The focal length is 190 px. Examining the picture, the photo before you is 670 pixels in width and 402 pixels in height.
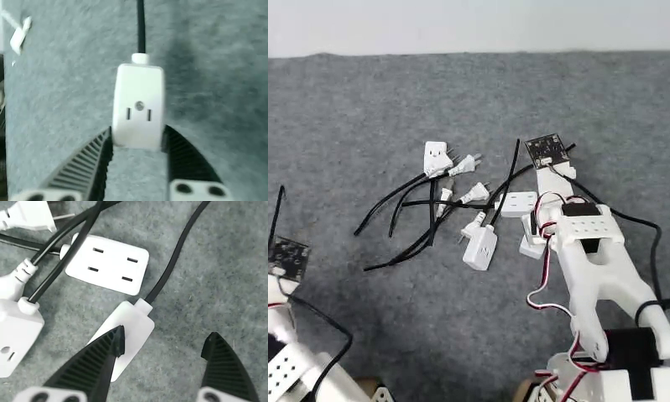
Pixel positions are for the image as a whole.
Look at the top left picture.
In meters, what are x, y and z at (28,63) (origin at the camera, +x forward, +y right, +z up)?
(0.322, -0.177, 0.063)

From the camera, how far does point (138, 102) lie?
11.6cm

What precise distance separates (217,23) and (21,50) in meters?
0.333

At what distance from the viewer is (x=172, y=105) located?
15.2 cm

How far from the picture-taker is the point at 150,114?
0.377 ft

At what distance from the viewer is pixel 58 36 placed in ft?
0.865

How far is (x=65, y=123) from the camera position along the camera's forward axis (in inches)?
9.70

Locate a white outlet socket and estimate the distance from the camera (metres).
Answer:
(139,97), 0.116 metres

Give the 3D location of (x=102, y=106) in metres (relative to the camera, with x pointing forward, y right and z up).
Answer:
(0.204, -0.033, -0.006)

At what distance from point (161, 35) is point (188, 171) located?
11.5 centimetres

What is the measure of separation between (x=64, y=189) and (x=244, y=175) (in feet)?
0.350

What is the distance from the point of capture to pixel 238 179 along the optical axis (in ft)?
0.396

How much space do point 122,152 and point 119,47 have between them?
10.5 centimetres

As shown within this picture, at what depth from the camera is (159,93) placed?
0.381 ft

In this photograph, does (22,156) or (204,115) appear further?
(22,156)

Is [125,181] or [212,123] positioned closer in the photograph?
[212,123]

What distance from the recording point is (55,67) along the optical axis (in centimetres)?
26.7

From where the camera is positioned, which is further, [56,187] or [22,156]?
[22,156]
